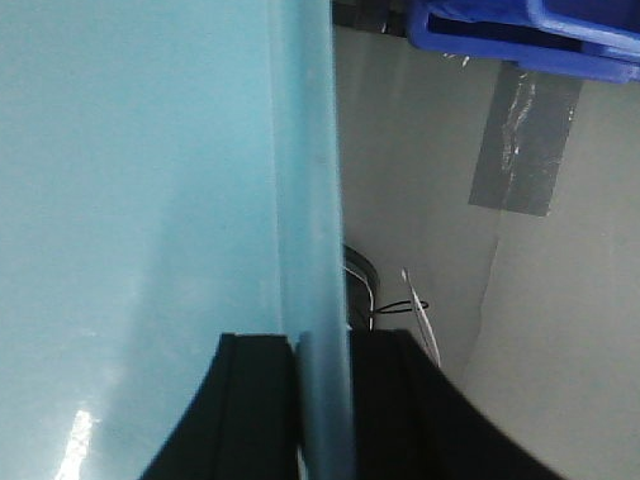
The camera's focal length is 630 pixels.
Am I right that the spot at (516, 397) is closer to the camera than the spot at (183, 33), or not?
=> no
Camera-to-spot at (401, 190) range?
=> It's 104.2 cm away.
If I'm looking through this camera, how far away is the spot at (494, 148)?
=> Estimated at 103.5 cm.
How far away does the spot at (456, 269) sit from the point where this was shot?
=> About 104.8 cm from the camera.
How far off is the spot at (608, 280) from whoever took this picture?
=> The spot at (608, 280) sits about 107.6 cm away.
